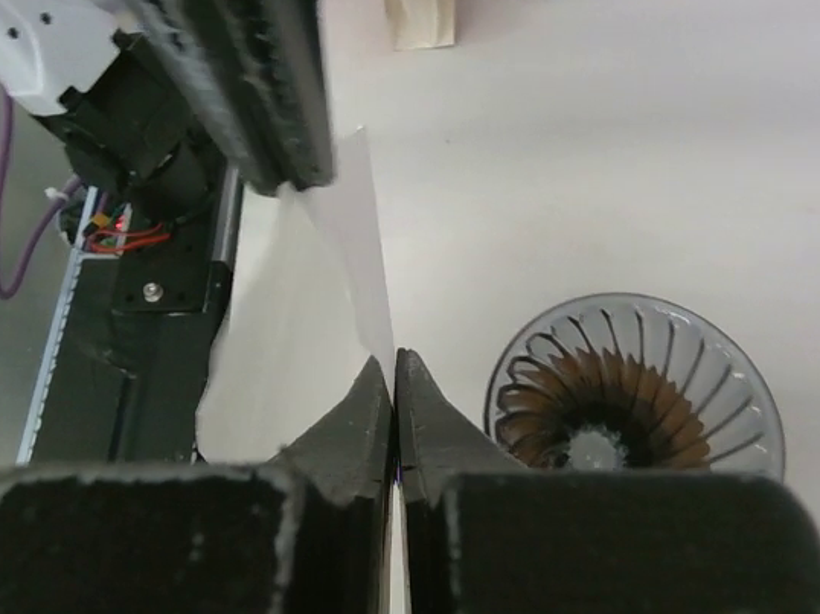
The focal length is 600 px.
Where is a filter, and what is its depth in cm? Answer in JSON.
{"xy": [618, 381], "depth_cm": 27.5}
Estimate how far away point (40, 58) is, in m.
0.31
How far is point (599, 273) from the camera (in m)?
0.42
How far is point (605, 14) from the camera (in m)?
0.52
